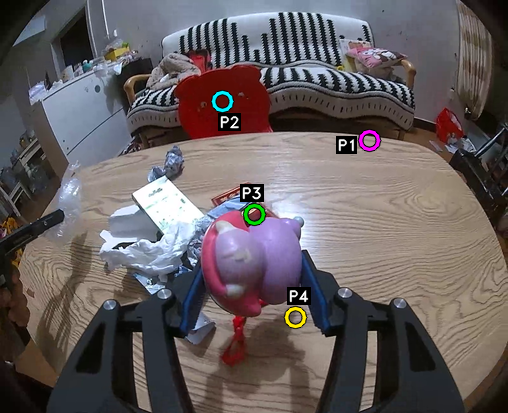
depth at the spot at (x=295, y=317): 158 millimeters
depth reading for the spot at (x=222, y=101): 636 millimeters
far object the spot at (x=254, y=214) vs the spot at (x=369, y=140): the spot at (x=369, y=140)
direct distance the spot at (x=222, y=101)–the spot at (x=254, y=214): 599 millimeters
